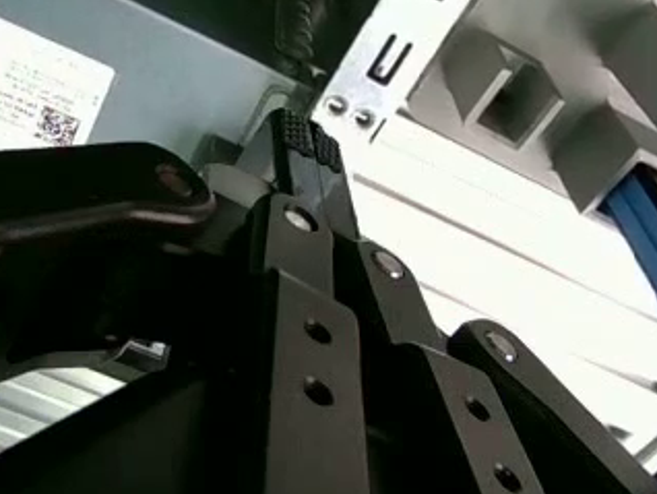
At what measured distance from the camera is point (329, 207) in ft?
0.47

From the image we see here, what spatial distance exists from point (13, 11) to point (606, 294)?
35.3 centimetres

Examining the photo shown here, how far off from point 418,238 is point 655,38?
14.4cm

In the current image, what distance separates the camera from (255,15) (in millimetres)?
221

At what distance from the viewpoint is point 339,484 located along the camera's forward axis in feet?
0.24

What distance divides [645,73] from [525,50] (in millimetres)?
50

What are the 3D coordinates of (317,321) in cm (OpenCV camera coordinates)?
(-0.2, 0.9, 9.8)

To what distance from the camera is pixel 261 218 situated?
0.392 ft

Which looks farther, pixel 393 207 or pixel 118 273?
pixel 393 207

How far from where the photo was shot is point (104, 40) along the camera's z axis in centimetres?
19.1

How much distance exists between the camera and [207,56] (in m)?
0.20

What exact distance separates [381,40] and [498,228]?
256 millimetres

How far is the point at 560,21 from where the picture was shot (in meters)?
0.35

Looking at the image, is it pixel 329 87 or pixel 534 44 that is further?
pixel 534 44

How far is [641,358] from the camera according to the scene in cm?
47.7

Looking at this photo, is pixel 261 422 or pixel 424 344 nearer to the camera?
pixel 261 422

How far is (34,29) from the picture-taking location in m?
0.19

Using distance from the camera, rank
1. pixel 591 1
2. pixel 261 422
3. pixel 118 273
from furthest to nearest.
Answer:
pixel 591 1
pixel 118 273
pixel 261 422

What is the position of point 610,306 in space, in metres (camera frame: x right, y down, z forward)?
(0.148, 0.031, 0.454)

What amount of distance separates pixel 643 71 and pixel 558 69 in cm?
3.9

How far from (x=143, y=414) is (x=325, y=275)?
0.131ft

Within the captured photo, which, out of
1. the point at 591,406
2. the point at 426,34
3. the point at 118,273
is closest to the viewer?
the point at 118,273

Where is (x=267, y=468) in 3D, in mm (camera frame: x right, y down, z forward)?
(-5, 19, 71)
